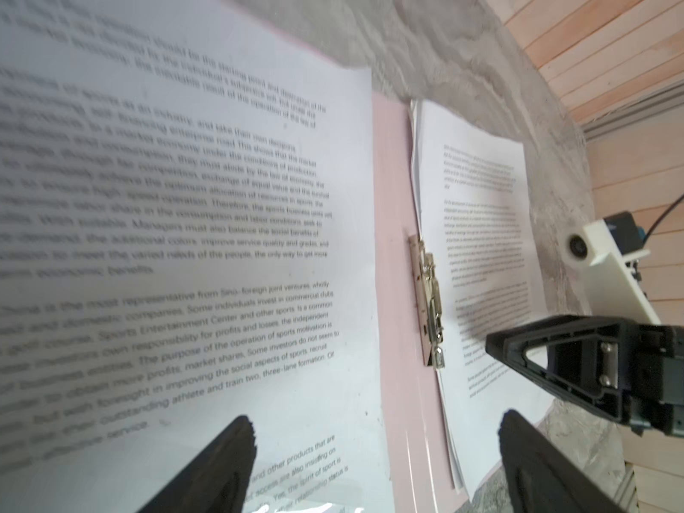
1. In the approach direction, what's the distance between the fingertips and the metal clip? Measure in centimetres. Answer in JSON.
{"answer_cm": 12.5}
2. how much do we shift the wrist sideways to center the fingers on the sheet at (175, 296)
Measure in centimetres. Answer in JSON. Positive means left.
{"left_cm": 8.5}
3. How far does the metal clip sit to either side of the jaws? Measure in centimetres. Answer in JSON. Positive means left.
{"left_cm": -4.3}
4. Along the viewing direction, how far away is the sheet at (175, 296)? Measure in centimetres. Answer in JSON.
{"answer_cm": 12.3}
